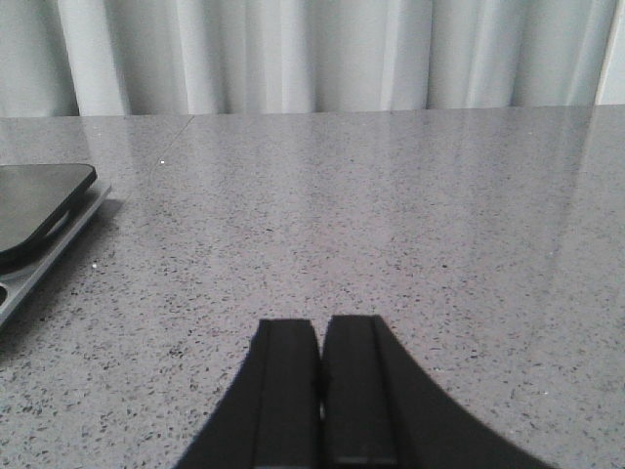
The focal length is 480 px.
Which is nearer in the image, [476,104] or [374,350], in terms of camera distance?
[374,350]

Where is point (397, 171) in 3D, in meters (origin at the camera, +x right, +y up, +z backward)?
(0.085, 0.050, -0.461)

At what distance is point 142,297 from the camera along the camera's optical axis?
0.282 metres

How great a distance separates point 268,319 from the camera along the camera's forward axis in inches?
10.02

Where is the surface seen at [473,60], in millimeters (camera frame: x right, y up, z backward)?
(223, 223, -661)

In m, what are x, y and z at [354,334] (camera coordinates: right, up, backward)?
(0.009, -0.023, -0.099)

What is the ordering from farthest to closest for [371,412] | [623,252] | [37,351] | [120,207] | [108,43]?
[108,43], [120,207], [623,252], [37,351], [371,412]

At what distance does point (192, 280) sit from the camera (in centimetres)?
29.7

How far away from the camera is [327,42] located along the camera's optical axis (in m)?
0.662

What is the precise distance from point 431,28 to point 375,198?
0.360 meters

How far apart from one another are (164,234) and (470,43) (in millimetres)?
511

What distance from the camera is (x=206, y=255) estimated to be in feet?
1.066

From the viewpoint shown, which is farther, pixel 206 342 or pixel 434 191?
pixel 434 191

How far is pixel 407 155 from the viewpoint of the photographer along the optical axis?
502mm

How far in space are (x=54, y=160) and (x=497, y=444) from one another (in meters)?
0.533

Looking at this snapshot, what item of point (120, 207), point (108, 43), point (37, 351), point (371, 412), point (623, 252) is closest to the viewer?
point (371, 412)

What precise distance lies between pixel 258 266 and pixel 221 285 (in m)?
0.030

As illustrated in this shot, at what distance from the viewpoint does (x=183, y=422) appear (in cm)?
20.2

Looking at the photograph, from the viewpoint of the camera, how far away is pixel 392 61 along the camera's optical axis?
25.81 inches

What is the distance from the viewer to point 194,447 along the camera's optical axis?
0.068m

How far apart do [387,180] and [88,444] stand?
0.321 metres

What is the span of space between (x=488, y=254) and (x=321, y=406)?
26.3 cm

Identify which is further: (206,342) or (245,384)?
(206,342)
